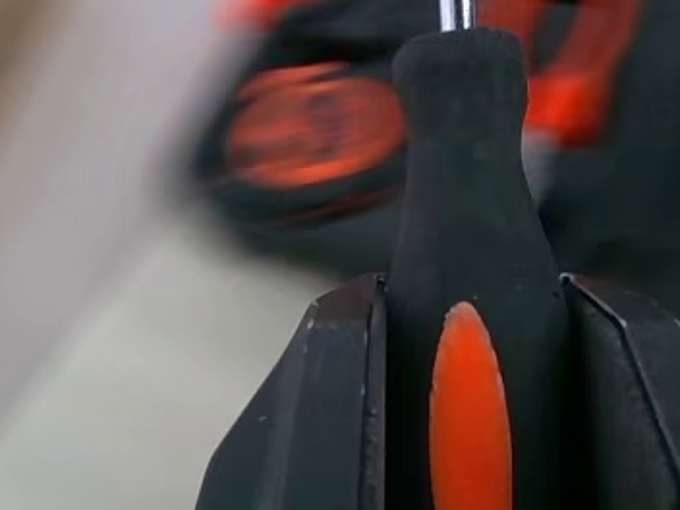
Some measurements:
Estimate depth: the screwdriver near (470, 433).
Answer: around 7.5 cm
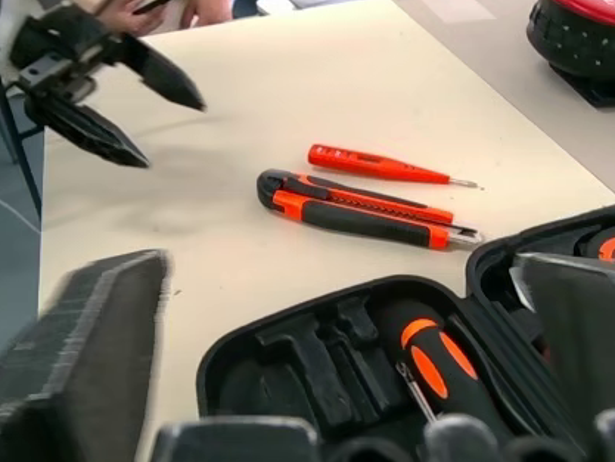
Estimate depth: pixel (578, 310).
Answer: around 8.6 cm
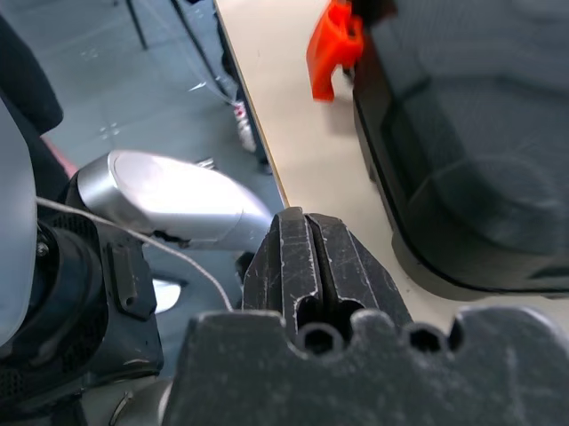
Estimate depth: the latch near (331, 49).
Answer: around 15.9 cm
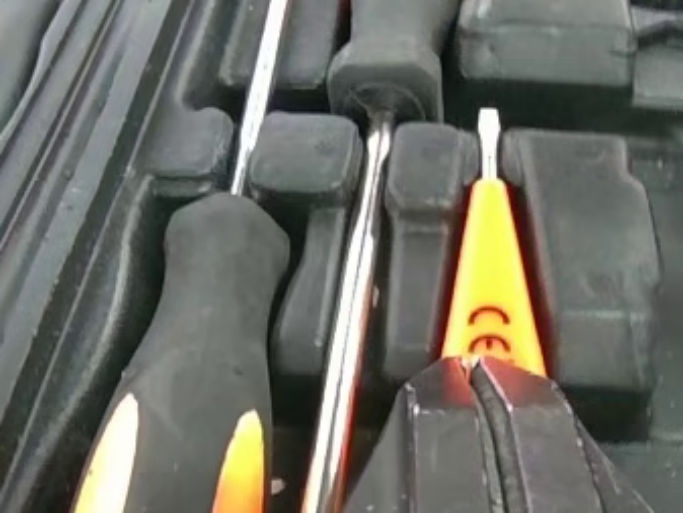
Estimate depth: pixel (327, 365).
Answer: around 11.2 cm
